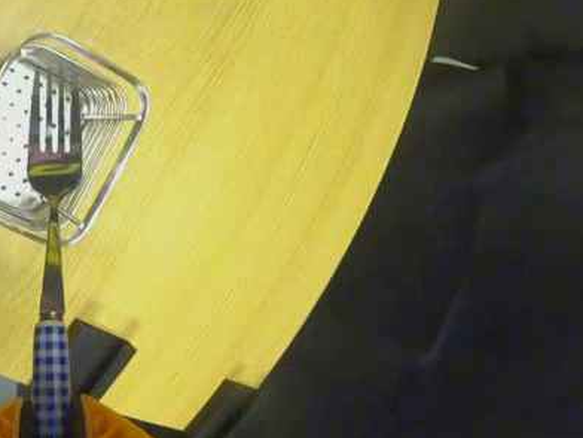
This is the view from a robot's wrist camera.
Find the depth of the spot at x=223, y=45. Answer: The depth is 0.370 meters.
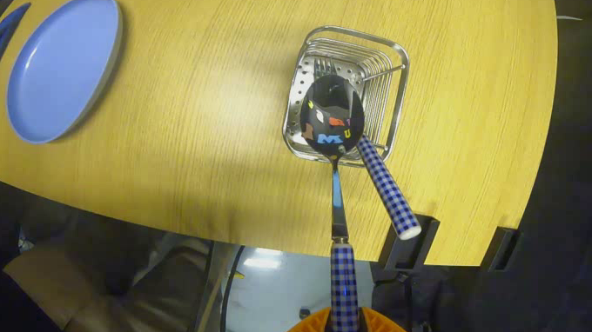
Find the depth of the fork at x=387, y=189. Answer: The depth is 0.175 meters.
